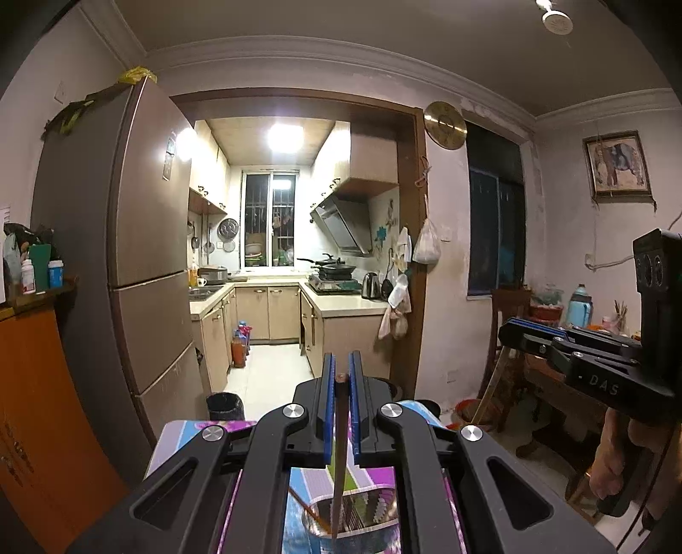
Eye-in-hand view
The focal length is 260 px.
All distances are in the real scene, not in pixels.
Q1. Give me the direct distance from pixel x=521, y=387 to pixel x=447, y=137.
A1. 1.74 m

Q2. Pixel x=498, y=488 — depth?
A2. 0.05 m

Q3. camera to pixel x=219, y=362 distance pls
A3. 1.91 m

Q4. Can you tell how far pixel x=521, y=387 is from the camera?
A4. 1.38 m

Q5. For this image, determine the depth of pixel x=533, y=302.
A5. 1.69 m

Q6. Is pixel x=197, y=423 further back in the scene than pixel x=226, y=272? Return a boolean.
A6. False

